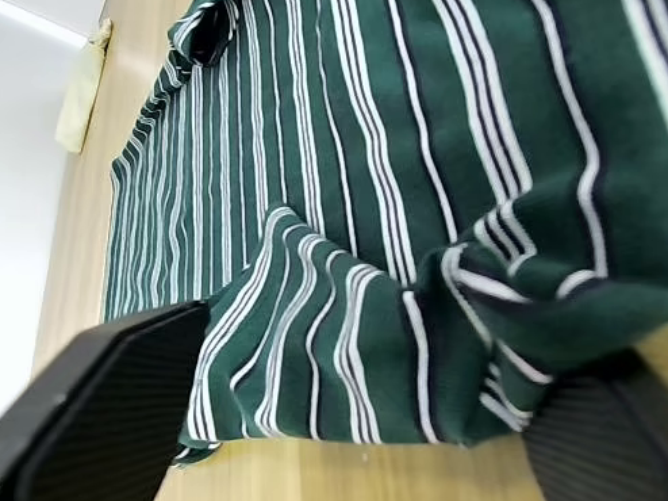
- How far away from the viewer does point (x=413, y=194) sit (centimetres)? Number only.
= 11.8
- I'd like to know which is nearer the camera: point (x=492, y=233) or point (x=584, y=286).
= point (x=584, y=286)
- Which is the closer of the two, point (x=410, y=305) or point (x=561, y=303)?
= point (x=561, y=303)
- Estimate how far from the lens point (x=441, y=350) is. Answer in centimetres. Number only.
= 8.9
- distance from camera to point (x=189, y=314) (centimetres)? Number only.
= 8.7
